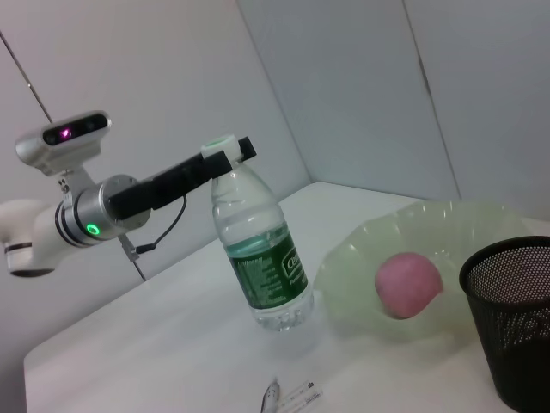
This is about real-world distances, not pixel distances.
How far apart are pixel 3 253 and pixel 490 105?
720 millimetres

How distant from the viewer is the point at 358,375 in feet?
1.592

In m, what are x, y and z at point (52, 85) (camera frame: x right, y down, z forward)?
(-0.351, -0.188, 0.809)

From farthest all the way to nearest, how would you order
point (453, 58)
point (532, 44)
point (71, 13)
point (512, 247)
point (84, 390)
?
point (71, 13), point (84, 390), point (453, 58), point (532, 44), point (512, 247)

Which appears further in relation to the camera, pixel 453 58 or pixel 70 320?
pixel 70 320

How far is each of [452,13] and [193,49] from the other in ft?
1.597

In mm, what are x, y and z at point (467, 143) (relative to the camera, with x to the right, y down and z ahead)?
(224, -78, 631)

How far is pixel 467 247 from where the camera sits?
0.575 m

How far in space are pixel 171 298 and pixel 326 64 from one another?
0.431 meters

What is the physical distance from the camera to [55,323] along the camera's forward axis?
2.842 feet

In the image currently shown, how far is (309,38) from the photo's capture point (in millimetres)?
795

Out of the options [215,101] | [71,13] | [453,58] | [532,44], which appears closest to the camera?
[532,44]

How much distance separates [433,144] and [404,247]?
15.6cm

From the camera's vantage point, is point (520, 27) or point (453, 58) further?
point (453, 58)

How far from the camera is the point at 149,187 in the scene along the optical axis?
453 millimetres

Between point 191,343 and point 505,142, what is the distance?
0.443 metres

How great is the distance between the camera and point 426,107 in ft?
2.155

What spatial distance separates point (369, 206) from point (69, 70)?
51.3cm

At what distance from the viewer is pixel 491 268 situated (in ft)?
1.302

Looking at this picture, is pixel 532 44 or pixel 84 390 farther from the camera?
pixel 84 390

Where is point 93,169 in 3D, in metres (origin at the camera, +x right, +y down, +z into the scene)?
(-0.307, -0.062, 0.857)

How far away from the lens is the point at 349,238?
62.0 centimetres

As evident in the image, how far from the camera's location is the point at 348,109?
2.648 ft
